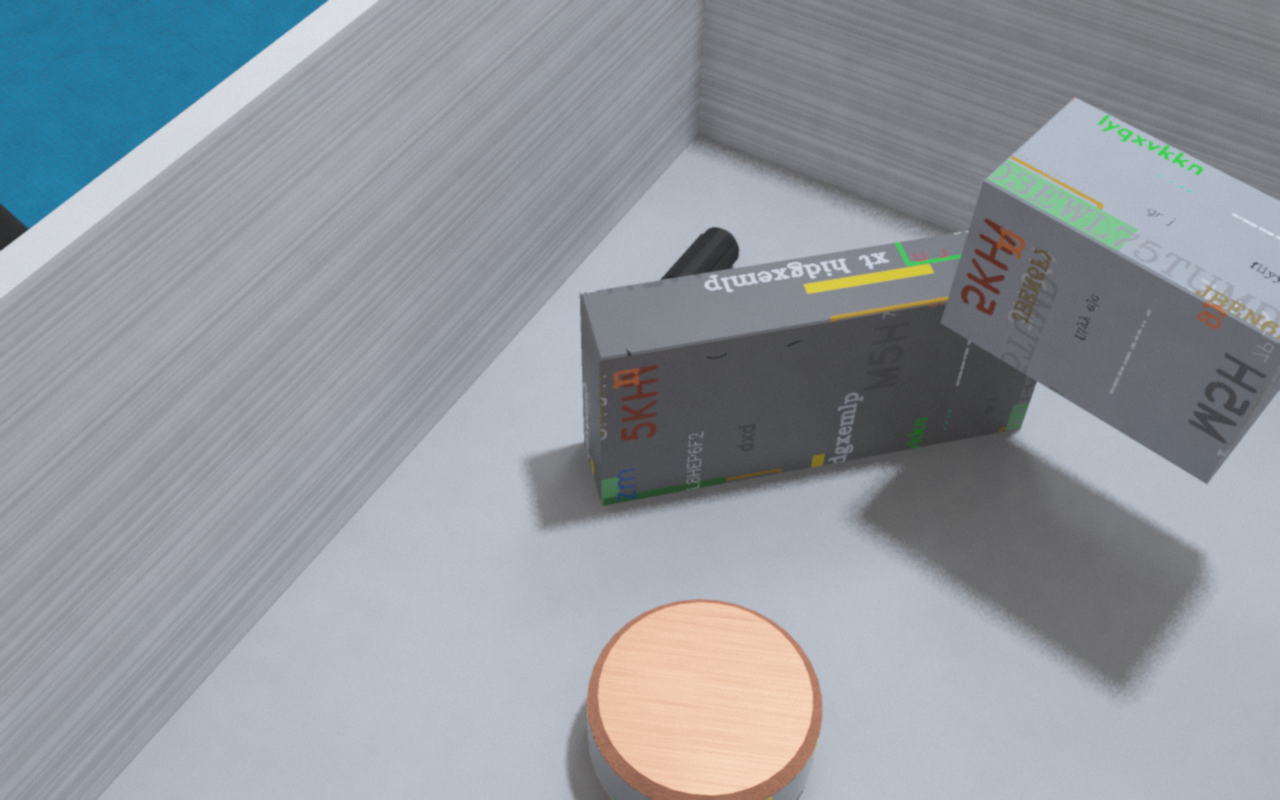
What distance separates the can near (x=703, y=707) from the camera in cm? 49.9
does the camera sit more than 40 cm from the box near (x=783, y=369)
Yes or no? yes
please estimate depth for the surface at (x=509, y=467)
Use cm. 61.3
Depth to the surface at (x=391, y=356), please. Use cm. 56.8
Tell me the distance from the viewpoint to the surface at (x=520, y=311). Use cm. 65.7
Is the gap between the camera and the surface at (x=710, y=220) smaller than 46 cm? Yes or no? no
Which is farther from the spot the photo was taken from, the surface at (x=1100, y=682) or the surface at (x=0, y=239)? surface at (x=1100, y=682)
